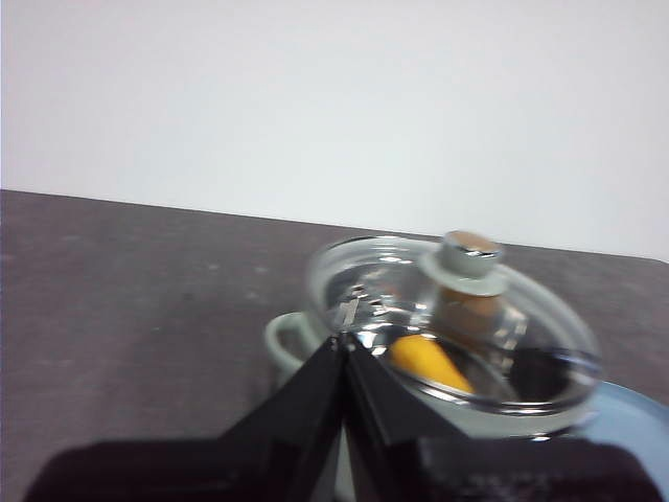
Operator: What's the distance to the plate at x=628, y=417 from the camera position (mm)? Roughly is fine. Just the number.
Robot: 515
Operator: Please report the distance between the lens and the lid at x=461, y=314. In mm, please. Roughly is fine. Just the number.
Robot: 409
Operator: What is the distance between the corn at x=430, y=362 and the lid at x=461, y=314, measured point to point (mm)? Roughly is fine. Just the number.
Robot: 49
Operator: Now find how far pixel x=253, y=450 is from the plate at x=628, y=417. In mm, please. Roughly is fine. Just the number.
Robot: 581
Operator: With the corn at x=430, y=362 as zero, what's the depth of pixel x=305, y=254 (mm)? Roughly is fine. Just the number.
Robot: 334
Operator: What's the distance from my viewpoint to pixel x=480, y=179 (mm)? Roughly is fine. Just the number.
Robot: 920
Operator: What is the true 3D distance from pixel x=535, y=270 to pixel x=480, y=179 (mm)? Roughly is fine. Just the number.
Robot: 201
